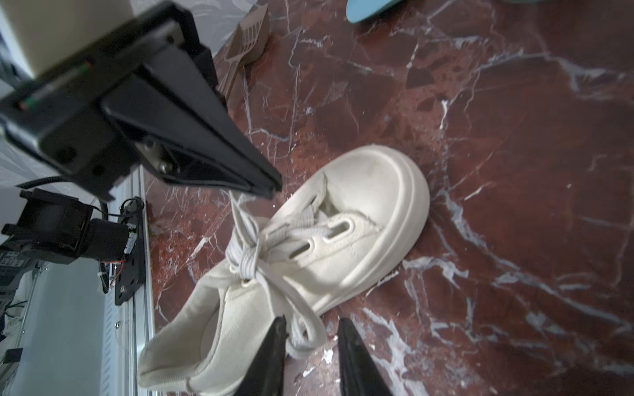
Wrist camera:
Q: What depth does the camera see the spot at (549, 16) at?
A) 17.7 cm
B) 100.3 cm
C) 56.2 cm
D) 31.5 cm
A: A
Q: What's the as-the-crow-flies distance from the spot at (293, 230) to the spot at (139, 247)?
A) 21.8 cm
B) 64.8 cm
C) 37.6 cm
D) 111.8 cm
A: C
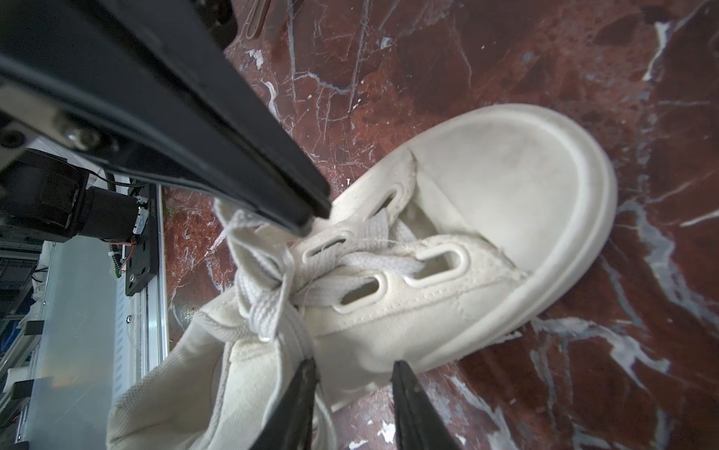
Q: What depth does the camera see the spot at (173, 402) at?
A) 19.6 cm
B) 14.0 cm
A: B
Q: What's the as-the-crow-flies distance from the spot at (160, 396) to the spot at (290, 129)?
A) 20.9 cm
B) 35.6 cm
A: A
